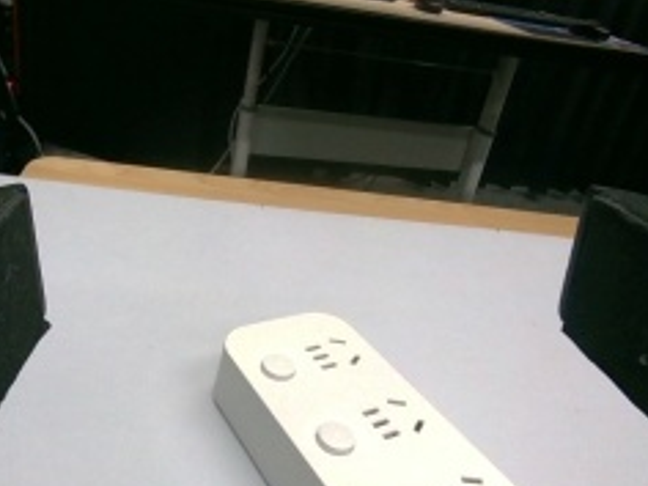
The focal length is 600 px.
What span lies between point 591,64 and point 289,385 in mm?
1273

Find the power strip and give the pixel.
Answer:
(377,446)

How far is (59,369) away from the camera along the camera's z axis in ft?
0.891

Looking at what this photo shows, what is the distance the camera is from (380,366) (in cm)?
27.4

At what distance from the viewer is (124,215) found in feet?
1.410

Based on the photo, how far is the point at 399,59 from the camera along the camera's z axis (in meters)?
2.128

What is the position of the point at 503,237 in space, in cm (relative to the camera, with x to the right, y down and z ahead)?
(15.5, -0.5, 54.1)

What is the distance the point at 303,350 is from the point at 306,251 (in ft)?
0.569

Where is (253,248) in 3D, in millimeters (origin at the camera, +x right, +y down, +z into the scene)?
(-51, 4, 426)

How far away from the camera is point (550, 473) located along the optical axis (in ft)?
0.952

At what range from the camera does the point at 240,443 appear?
25.7 centimetres

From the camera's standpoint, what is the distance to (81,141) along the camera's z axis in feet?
6.290

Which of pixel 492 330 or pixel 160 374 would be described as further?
pixel 492 330

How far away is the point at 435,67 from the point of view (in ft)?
7.204

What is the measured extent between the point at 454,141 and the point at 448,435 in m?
1.878

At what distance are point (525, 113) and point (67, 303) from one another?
2.462m

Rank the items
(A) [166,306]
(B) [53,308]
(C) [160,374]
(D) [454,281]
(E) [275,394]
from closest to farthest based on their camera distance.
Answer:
(E) [275,394] < (C) [160,374] < (B) [53,308] < (A) [166,306] < (D) [454,281]

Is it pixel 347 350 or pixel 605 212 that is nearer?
pixel 605 212
